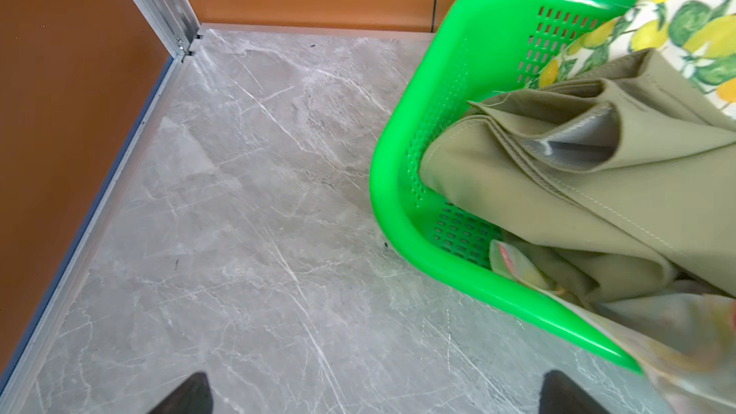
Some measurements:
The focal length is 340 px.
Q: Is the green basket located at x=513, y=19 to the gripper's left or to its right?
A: right
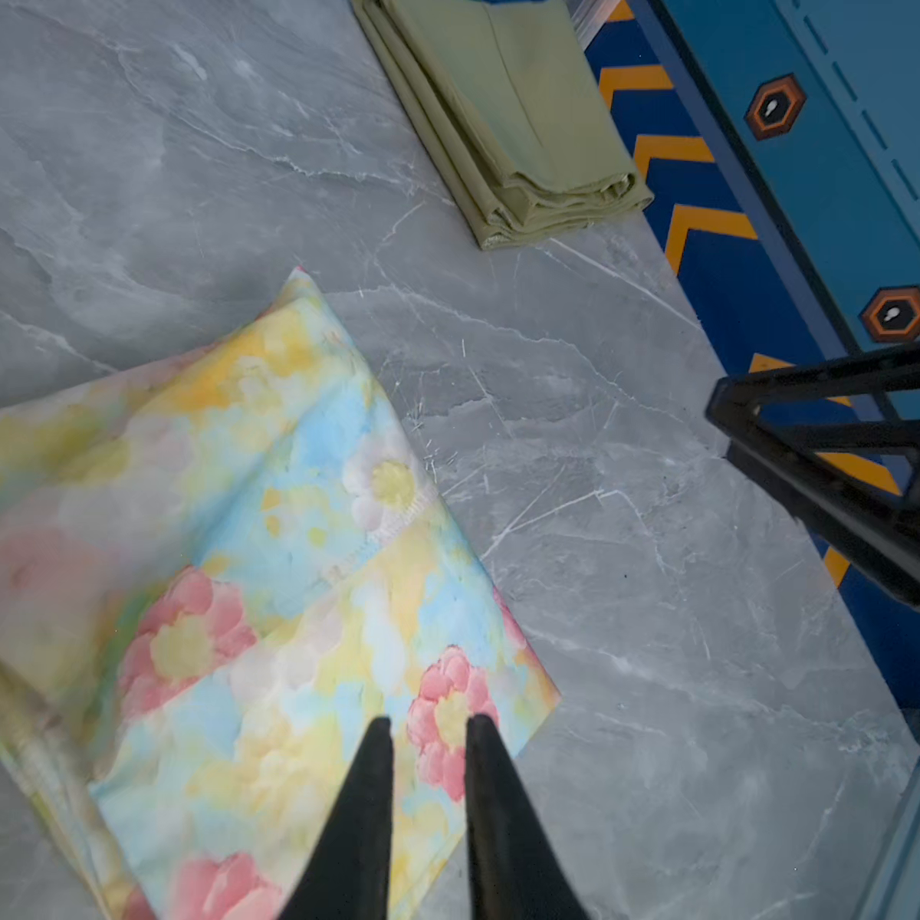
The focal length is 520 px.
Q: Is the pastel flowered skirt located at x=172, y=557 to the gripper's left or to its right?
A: left
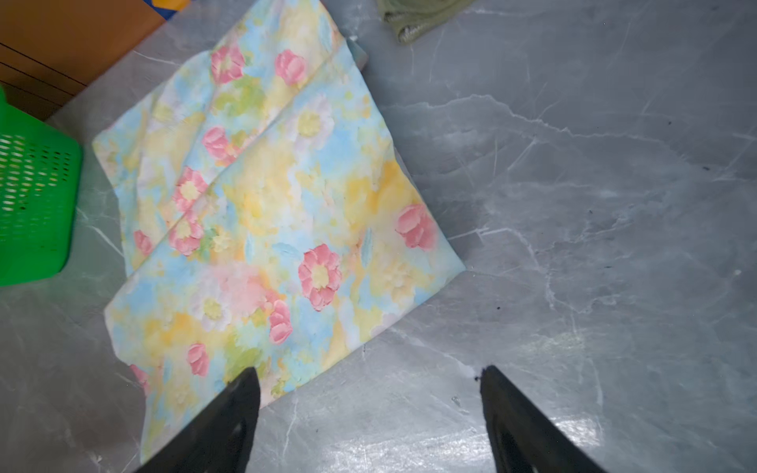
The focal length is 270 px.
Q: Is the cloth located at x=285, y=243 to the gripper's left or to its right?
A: left
